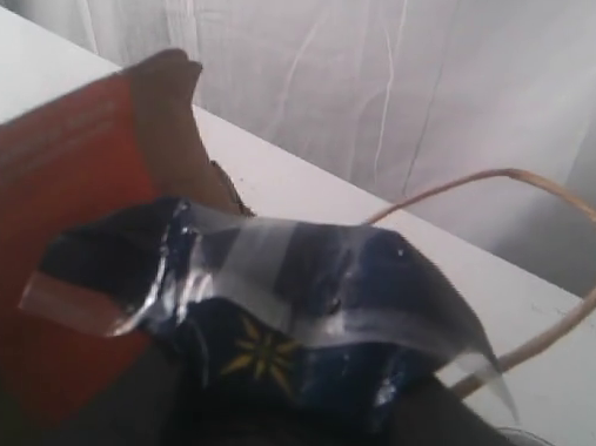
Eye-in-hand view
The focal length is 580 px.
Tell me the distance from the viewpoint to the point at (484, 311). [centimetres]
Roughly 49.8 centimetres.

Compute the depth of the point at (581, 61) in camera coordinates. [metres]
Roughly 0.472 metres.

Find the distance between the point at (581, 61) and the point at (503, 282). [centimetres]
Roughly 19.5 centimetres.

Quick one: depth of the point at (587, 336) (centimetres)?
Roughly 48.3 centimetres.

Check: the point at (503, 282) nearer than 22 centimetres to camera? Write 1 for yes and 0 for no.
0

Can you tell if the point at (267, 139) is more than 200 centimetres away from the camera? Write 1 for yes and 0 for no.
0

